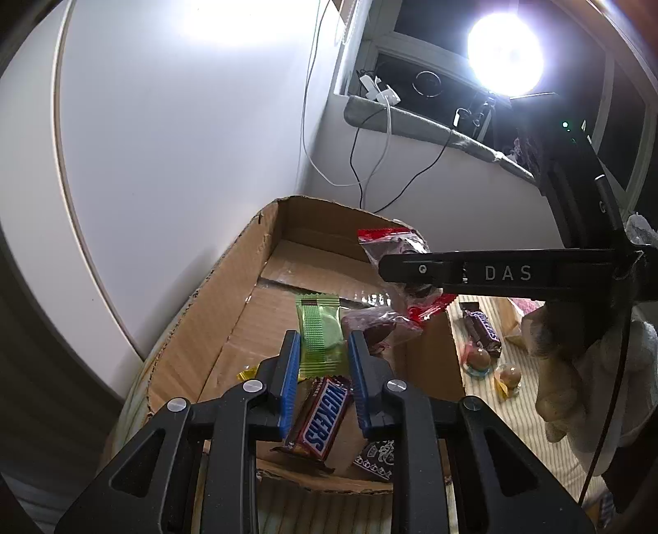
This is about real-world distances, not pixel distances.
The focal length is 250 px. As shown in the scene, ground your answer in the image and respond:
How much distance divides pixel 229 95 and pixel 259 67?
0.062 metres

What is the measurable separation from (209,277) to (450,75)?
1.494m

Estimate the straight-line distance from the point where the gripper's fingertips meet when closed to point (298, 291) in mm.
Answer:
120

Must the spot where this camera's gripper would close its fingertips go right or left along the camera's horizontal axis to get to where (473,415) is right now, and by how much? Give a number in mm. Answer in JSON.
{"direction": "right", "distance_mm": 46}

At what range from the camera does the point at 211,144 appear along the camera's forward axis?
0.182 metres

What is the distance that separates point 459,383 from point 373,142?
1.926ft

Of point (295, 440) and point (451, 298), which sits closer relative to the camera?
point (295, 440)

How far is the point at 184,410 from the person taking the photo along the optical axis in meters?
0.062

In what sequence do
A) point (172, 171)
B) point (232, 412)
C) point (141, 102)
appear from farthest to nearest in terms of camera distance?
point (172, 171)
point (141, 102)
point (232, 412)

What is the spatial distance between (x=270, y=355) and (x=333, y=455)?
0.090 metres

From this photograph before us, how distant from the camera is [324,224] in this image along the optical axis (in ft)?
0.962

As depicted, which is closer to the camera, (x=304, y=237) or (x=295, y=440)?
(x=295, y=440)

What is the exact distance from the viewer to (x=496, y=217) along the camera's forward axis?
60.5cm

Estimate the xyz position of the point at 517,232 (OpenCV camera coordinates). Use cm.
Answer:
(59.9, -12.7, 61.0)

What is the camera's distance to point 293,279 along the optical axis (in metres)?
0.256

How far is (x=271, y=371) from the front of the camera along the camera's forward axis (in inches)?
3.47

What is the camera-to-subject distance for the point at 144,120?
0.324 feet

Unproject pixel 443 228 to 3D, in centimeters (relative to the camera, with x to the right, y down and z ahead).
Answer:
(34.4, -13.2, 66.6)

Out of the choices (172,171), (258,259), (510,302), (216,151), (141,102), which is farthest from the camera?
(510,302)

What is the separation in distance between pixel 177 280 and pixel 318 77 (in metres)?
0.449

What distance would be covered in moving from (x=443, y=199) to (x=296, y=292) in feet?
1.828

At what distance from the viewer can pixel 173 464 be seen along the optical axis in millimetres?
42

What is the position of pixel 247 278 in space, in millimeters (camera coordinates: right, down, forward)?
(-69, 4, 222)

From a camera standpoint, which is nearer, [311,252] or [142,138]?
[142,138]

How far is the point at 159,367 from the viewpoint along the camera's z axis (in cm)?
10.4

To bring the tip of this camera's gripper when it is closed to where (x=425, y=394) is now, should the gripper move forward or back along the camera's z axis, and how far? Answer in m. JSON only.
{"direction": "back", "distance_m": 0.058}

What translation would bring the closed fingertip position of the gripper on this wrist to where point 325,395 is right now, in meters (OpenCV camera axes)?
(0.001, 0.043, 0.019)
